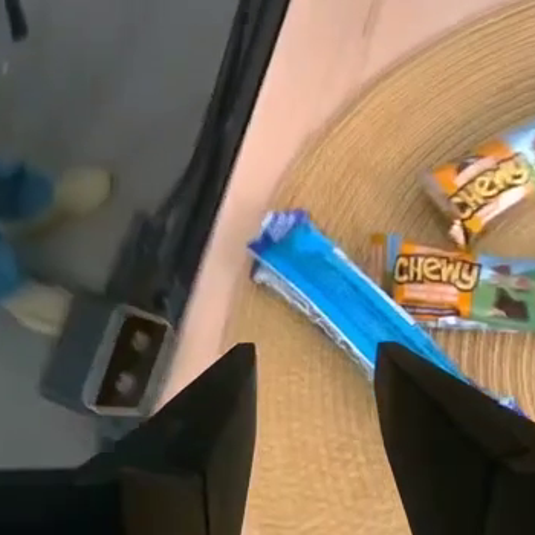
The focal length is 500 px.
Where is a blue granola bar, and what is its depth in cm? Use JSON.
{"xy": [361, 314], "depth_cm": 20.3}
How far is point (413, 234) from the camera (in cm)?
22.9
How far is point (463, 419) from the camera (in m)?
0.07
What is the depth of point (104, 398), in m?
0.20
